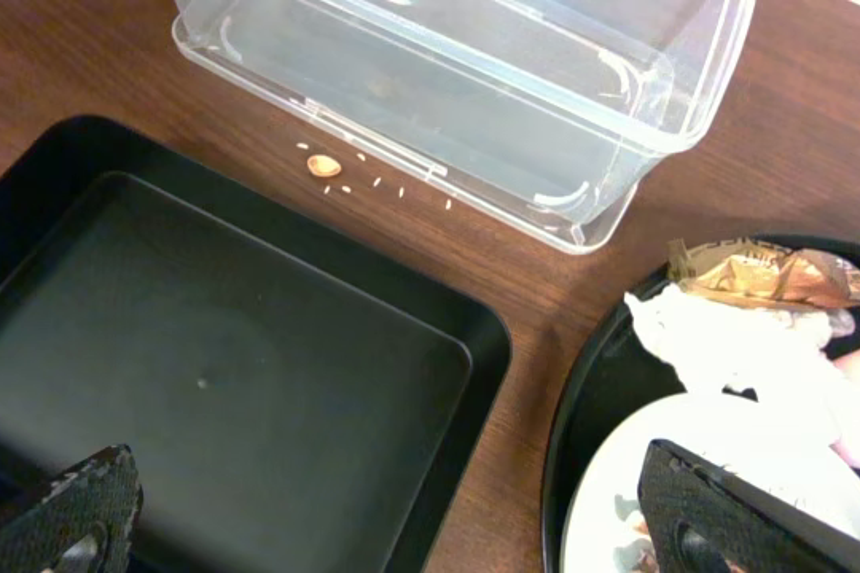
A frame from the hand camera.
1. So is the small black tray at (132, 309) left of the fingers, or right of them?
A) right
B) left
B
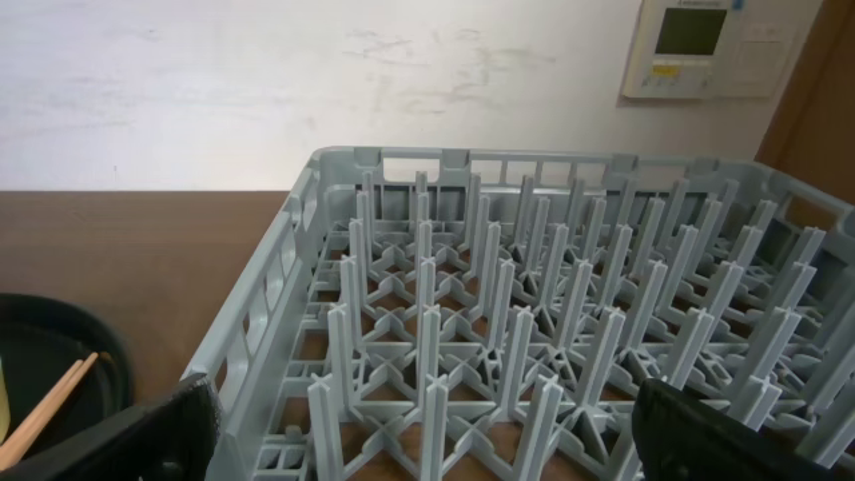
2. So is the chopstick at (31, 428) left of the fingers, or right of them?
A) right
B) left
B
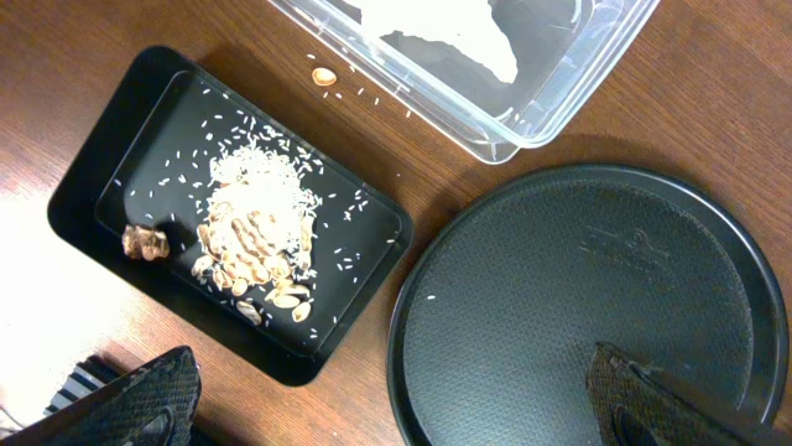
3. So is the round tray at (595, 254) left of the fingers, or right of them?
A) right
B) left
A
